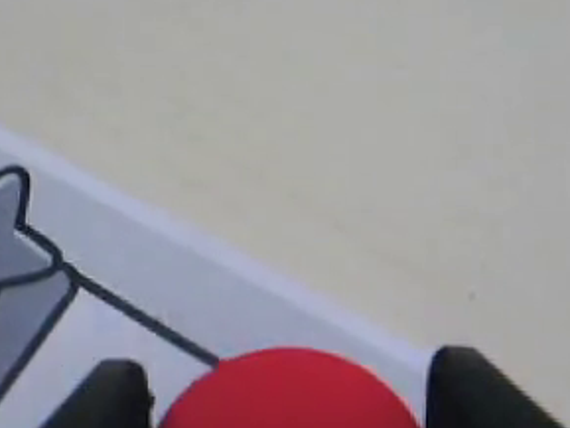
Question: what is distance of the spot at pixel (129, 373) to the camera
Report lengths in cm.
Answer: 11.2 cm

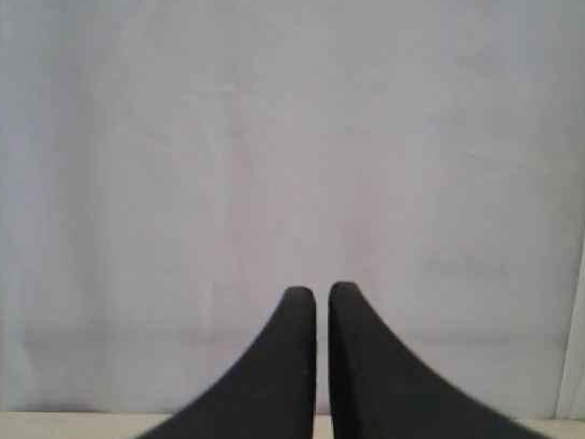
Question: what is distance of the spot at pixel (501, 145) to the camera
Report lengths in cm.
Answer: 67.8 cm

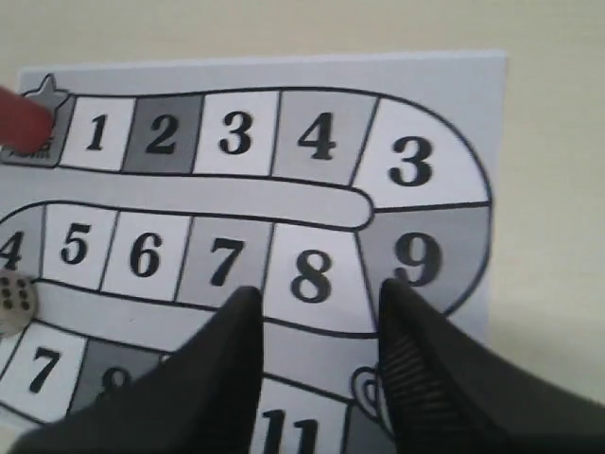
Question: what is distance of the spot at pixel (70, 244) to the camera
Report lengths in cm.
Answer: 26.2 cm

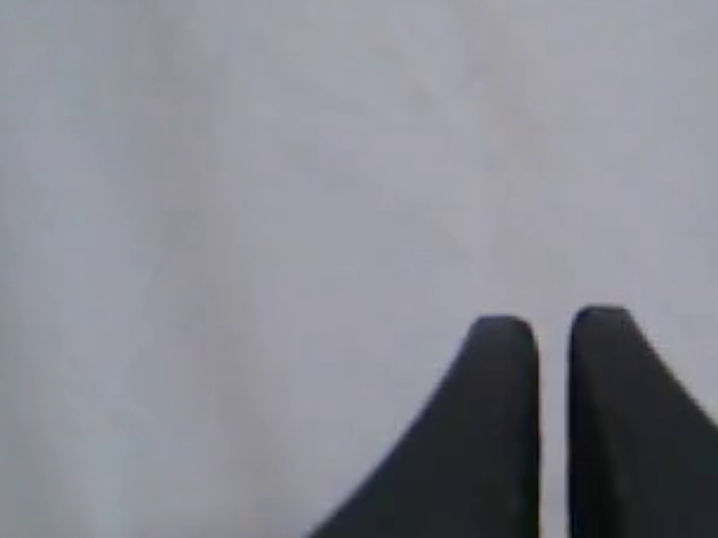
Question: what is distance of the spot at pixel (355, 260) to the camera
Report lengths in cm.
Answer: 72.8 cm

